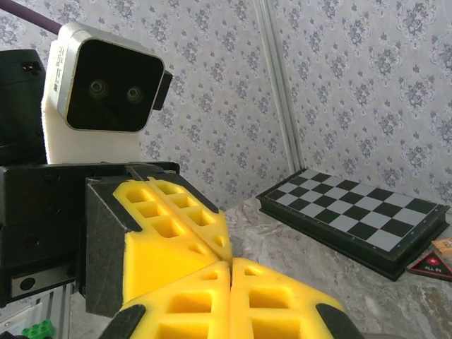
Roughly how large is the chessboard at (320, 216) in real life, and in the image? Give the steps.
Actual size ≈ 36.0 cm
Edge pixels: (258, 199), (428, 245)
Apparent size = √((428 - 258)² + (245 - 199)²) = 176 px
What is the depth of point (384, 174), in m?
0.65
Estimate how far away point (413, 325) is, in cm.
37.1
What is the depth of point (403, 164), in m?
0.60
